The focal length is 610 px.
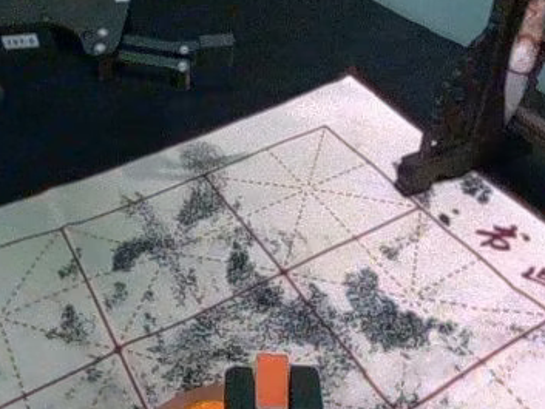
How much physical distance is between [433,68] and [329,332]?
0.264m

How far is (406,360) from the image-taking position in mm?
299

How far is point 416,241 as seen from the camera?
35.5 cm

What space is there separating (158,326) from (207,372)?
0.039 m

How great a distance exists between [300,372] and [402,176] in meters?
0.243

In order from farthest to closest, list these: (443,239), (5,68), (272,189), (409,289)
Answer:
(5,68)
(272,189)
(443,239)
(409,289)

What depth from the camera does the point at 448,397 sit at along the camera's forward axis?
284 mm

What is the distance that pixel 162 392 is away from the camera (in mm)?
289

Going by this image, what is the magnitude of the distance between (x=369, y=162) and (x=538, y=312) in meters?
0.142

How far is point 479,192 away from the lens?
1.250ft

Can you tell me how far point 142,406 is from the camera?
284 millimetres

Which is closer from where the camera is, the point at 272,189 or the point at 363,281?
the point at 363,281

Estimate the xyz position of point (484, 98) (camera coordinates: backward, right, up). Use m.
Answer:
(-0.353, 0.121, 0.061)

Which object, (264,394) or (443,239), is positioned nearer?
(264,394)

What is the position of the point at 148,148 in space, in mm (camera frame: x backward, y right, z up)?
(-425, -87, 39)

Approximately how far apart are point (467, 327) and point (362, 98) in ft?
0.681

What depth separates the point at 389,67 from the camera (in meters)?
0.489

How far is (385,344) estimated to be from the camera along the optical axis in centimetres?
30.6

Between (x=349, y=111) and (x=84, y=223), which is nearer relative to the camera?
(x=84, y=223)

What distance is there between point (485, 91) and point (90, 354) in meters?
0.259

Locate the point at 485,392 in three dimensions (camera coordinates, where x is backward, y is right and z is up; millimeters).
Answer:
(-284, 97, -86)

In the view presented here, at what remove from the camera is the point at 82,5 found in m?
0.303

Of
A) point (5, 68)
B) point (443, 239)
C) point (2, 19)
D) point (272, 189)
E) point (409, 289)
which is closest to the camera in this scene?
point (2, 19)
